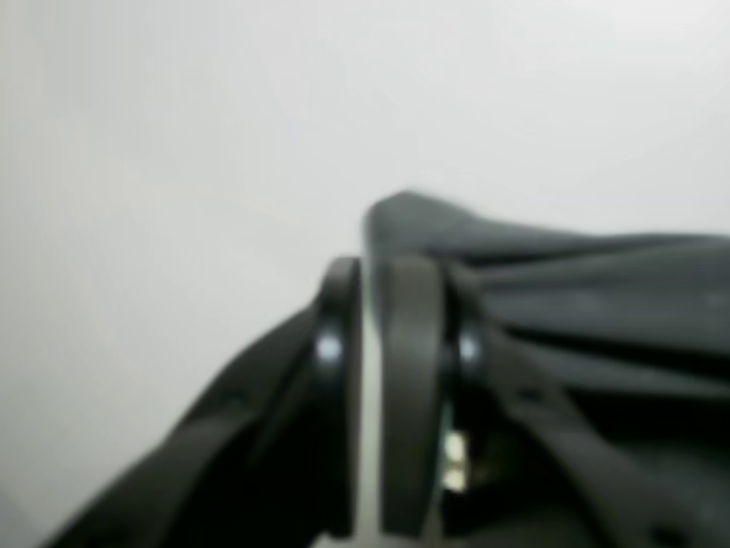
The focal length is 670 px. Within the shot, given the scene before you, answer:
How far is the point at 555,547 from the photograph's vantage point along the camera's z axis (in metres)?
0.071

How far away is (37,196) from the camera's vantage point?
10.42 inches

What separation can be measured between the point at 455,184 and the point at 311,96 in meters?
0.054

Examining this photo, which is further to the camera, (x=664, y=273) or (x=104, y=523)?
(x=664, y=273)

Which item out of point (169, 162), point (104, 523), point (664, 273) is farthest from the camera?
point (169, 162)

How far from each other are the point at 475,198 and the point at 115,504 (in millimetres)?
150

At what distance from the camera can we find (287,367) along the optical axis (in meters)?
0.093

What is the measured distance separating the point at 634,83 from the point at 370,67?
75 millimetres

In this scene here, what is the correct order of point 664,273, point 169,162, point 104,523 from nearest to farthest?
point 104,523 → point 664,273 → point 169,162

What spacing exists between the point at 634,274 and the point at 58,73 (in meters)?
0.209

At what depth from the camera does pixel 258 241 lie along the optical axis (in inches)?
9.04

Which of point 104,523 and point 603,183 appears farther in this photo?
point 603,183

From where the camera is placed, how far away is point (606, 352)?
16.7 cm

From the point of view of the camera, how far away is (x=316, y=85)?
0.700 feet

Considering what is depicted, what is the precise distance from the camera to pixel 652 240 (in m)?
0.173

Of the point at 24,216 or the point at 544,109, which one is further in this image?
the point at 24,216

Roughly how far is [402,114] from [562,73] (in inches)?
1.85

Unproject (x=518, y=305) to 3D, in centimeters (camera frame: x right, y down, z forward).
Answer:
(4.0, 0.8, 17.1)

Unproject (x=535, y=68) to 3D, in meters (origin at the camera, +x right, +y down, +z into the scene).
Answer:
(0.047, -0.056, 0.187)

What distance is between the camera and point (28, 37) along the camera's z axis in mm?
254

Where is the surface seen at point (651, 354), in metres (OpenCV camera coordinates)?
(0.072, 0.020, 0.164)

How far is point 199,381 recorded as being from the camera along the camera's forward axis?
0.812ft

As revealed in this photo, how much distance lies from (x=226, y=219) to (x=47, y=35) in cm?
9.4
